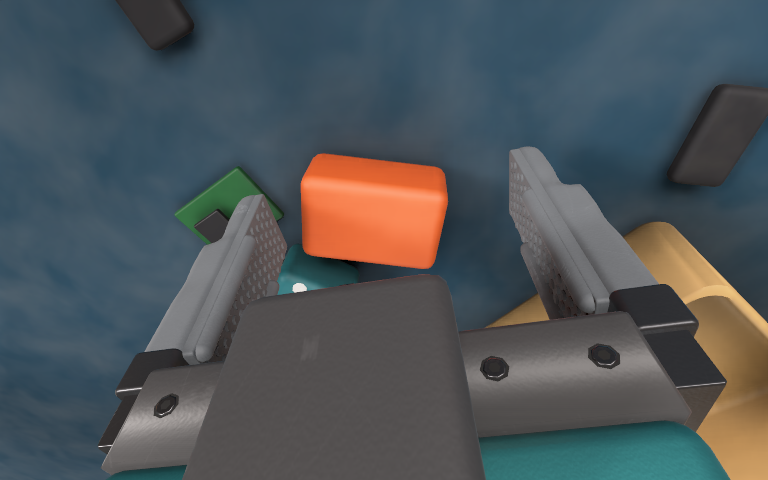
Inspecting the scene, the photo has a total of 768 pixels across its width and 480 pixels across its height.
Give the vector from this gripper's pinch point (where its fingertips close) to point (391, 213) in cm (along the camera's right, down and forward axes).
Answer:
(0.1, 0.5, -0.1)

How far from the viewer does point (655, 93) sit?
0.15 metres

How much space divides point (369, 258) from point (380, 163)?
0.136 feet

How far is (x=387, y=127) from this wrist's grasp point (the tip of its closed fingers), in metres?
0.03

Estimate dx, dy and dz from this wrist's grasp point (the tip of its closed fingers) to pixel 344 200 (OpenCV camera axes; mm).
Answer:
(-18, 0, -3)

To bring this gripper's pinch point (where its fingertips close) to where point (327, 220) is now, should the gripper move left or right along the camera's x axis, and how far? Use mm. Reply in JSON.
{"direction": "left", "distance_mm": 25}

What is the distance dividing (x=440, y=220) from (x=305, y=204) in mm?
55

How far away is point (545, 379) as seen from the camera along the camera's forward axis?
0.207ft

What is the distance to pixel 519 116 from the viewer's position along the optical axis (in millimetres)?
161

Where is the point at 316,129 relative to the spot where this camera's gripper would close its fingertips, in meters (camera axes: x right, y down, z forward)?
(-0.031, -0.033, 0.012)

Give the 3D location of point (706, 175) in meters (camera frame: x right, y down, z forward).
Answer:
(0.133, -0.027, 0.161)

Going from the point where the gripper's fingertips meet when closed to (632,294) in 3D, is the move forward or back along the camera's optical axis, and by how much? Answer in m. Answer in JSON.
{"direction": "back", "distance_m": 0.075}

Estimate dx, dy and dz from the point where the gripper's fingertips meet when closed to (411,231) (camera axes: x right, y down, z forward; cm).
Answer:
(1.0, 1.2, 0.4)

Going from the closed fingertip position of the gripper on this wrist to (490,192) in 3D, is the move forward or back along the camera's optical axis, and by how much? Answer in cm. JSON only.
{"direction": "forward", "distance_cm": 2.4}

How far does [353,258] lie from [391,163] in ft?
0.15

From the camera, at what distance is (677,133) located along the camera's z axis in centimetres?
16.0

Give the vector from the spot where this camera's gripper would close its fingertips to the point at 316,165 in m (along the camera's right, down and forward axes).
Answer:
(-0.030, -0.015, 0.004)

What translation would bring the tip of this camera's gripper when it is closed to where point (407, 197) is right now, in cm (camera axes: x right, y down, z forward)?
(0.7, -0.1, -0.5)

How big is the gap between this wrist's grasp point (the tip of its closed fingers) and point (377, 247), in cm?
2.1

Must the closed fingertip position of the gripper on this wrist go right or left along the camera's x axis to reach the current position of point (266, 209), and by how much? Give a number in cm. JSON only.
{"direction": "left", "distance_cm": 4.8}
